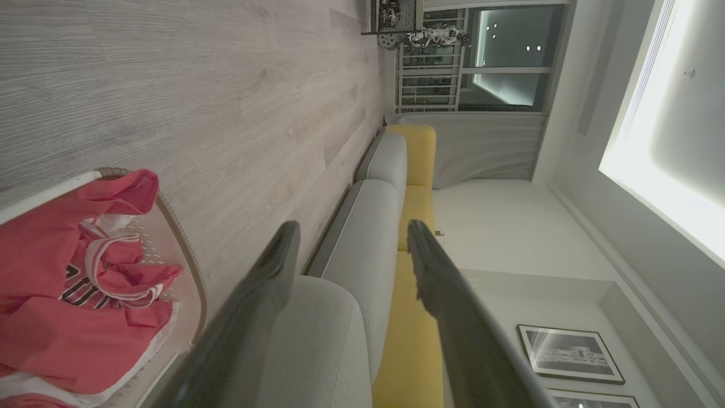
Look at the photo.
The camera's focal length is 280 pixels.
depth of the spot at pixel column 640, row 250
Roughly is fine.
2.4 m.
Need depth of the spot at pixel column 595, row 255 from the camera. Roughly is fine.
2.6 m.
Can you measure the spot at pixel column 640, row 250 to the spot at pixel column 554, row 51? Roughly is fine.
2.6 m.
Estimate the camera's range to the spot at pixel column 639, row 225. Roughly is fine.
2.5 m.
Which is farther out, the spot at pixel column 330, row 56 or the spot at pixel column 418, row 170?
The spot at pixel column 418, row 170.
How far away from the viewer does the spot at pixel column 554, row 51 sit? Roughly is fine.
3.5 m.
What is the distance between the camera and the spot at pixel column 542, row 15? Roughly is fine.
3.4 m.
What is the distance between the spot at pixel column 595, row 255 and the spot at pixel column 418, row 170, measured point to point? Roughly is fine.
1.9 m.
